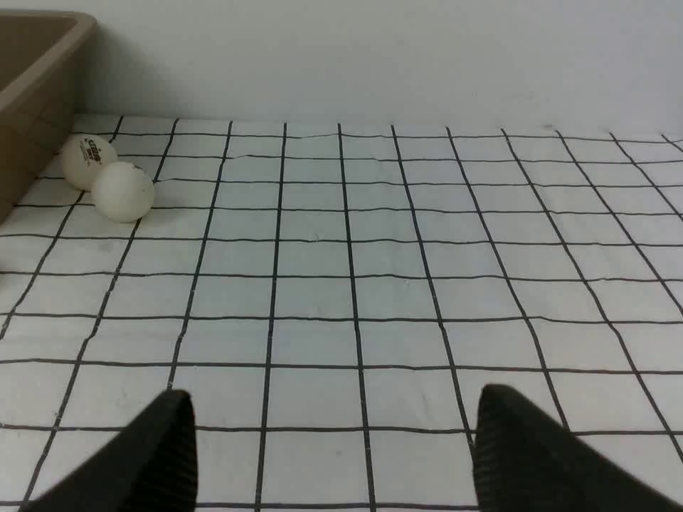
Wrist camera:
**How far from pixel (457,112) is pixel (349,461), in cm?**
36.8 centimeters

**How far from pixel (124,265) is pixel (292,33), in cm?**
25.0 centimeters

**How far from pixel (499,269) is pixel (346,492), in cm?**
18.6 centimeters

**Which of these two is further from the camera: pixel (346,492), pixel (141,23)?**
pixel (141,23)

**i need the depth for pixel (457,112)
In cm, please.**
56.4 centimeters

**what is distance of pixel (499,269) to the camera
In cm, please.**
39.9 centimeters

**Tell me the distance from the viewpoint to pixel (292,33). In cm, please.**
52.9 centimeters

